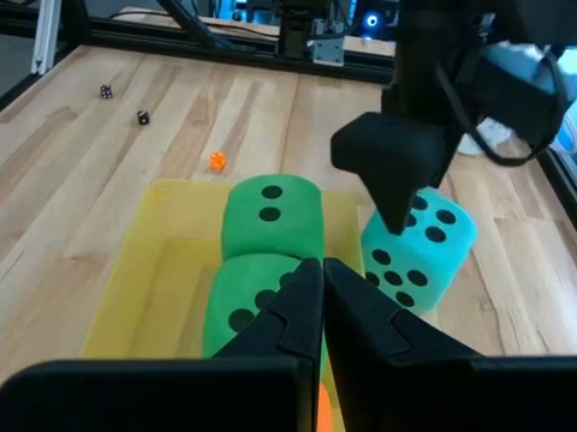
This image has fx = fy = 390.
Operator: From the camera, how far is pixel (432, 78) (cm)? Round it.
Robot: Roughly 25 centimetres.
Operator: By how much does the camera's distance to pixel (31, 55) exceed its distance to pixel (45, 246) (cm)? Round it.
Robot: Roughly 28 centimetres.
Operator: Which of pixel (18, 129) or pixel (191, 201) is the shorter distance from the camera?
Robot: Pixel (191, 201).
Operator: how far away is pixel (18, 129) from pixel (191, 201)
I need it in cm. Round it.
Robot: Roughly 27 centimetres.
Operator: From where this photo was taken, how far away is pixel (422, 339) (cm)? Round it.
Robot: Roughly 6 centimetres.
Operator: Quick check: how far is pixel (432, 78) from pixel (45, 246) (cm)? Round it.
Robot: Roughly 36 centimetres.
